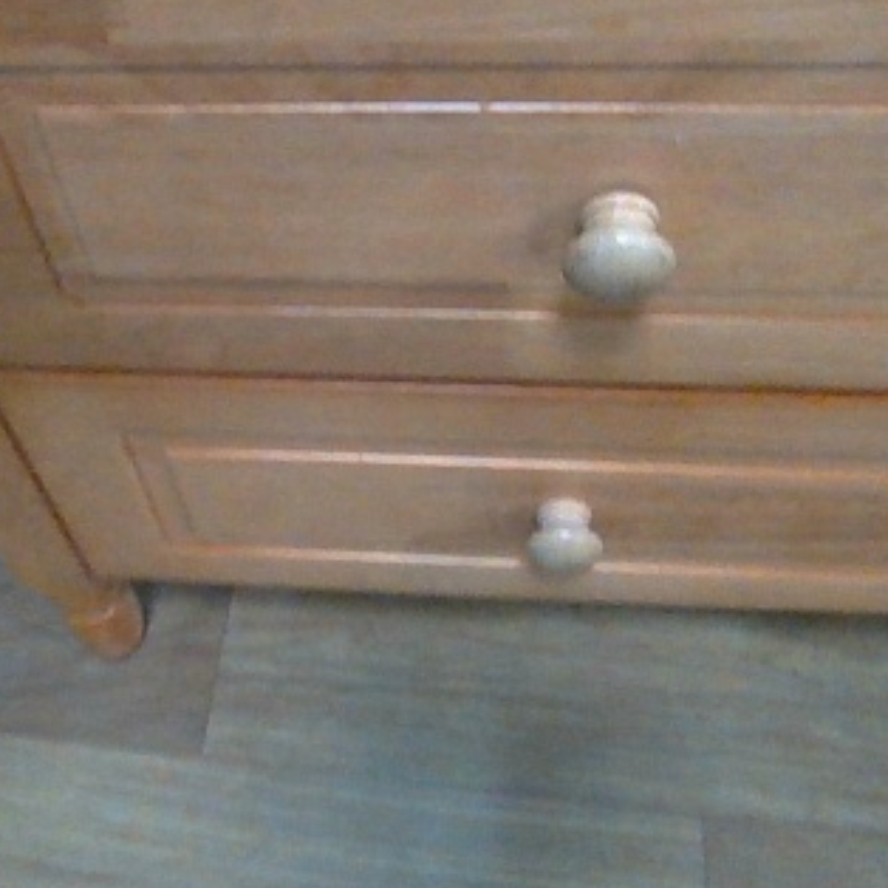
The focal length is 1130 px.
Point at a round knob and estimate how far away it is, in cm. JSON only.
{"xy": [620, 261], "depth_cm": 25.1}
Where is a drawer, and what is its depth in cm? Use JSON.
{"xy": [728, 501], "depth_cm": 36.9}
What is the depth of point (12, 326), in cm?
32.5
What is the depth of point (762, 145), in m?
0.244
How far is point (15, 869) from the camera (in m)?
0.503
